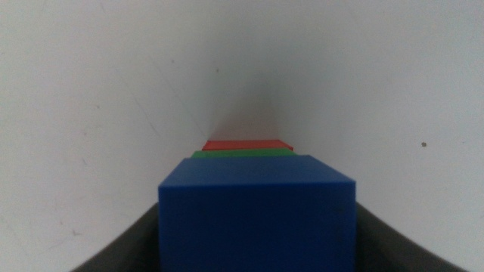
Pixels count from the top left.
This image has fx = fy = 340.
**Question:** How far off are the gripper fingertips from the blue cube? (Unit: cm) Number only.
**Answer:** 2.6

